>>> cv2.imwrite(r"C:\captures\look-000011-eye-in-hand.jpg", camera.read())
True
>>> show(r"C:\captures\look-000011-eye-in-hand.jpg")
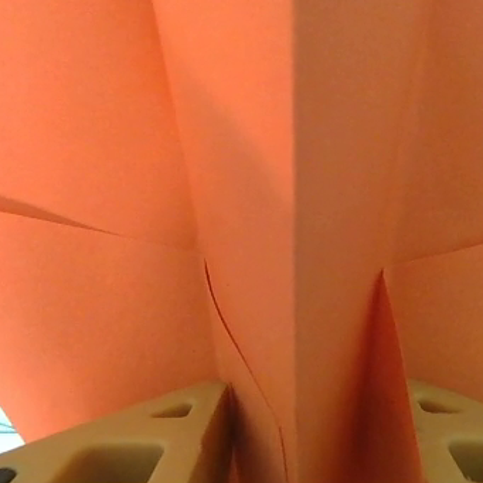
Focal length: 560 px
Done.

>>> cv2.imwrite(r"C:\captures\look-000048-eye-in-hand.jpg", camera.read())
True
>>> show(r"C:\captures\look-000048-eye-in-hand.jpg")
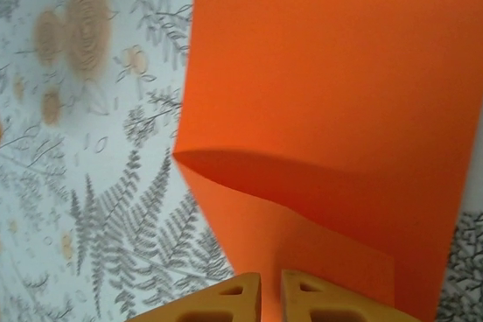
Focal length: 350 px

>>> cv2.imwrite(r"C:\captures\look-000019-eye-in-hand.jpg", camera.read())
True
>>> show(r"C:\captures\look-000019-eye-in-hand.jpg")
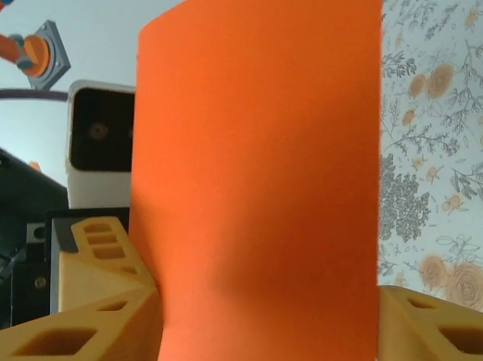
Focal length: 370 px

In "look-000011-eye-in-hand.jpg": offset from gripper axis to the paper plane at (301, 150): 0.001 m to the left; 0.050 m up.
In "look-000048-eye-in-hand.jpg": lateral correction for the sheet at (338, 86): 0.019 m to the right.
